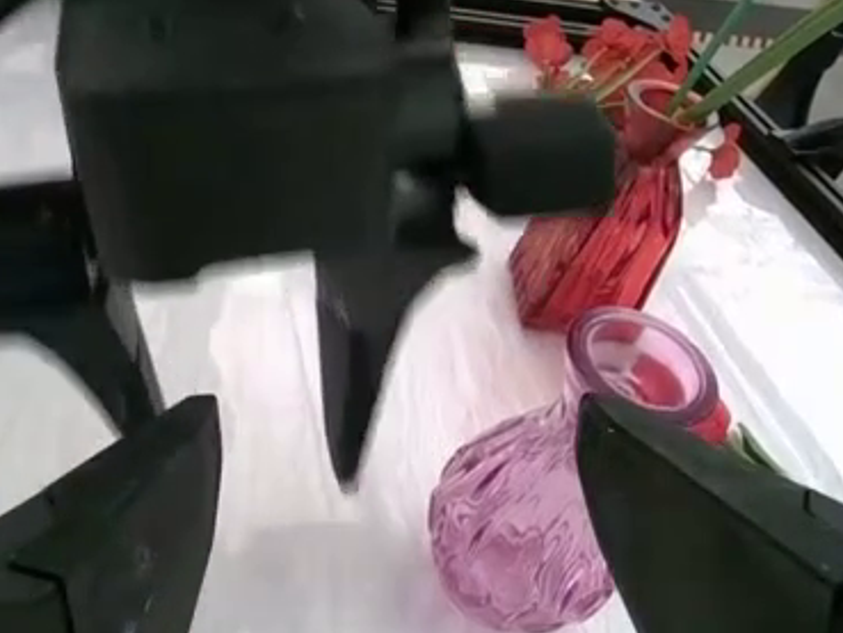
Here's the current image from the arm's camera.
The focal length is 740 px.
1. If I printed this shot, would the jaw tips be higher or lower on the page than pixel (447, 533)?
higher
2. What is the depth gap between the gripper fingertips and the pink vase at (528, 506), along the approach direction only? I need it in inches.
2.8 in
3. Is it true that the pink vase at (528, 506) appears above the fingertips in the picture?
no
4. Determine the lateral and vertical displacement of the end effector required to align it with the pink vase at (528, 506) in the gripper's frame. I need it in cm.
right by 4.3 cm / down by 6.6 cm
